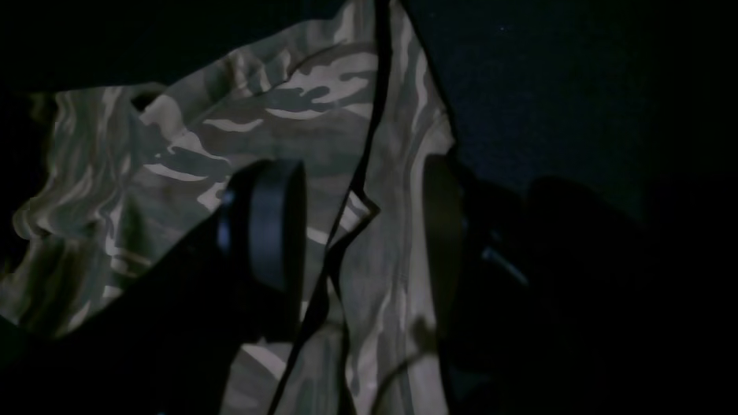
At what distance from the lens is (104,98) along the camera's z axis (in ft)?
1.149

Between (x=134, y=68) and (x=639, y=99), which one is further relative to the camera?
(x=134, y=68)

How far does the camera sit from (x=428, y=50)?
24.6 cm

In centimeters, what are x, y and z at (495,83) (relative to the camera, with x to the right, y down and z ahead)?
(6.7, -6.6, 23.1)

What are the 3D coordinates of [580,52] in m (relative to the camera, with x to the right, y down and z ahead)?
(0.106, -0.078, 0.218)

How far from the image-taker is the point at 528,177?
211 mm

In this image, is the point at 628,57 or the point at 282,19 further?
the point at 282,19

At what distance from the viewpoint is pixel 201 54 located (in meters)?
0.328

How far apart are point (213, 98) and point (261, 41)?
0.165 ft

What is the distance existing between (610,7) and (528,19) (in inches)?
1.50

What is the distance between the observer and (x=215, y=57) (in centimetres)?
32.2

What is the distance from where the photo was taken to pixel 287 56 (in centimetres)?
27.4

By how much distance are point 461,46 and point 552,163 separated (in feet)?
0.282

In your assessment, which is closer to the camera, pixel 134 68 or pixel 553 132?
pixel 553 132

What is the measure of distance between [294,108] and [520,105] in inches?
5.03

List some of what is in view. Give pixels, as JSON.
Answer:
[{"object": "t-shirt", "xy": [296, 101]}]

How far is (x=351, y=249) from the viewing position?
22.1cm

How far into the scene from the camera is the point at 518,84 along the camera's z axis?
0.225m
